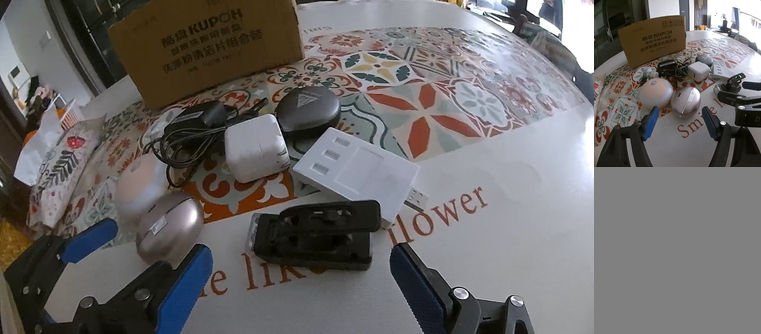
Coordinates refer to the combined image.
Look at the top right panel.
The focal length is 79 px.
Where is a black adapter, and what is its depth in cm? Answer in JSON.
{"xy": [667, 67], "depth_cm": 18.4}
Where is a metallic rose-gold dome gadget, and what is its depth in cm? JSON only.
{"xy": [685, 102], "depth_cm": 12.3}
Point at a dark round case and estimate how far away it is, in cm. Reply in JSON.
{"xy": [704, 60], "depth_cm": 20.7}
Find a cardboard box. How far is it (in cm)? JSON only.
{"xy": [653, 40], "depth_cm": 21.0}
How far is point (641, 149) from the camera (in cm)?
4.1
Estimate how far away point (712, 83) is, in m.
0.186
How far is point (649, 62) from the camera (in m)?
0.260
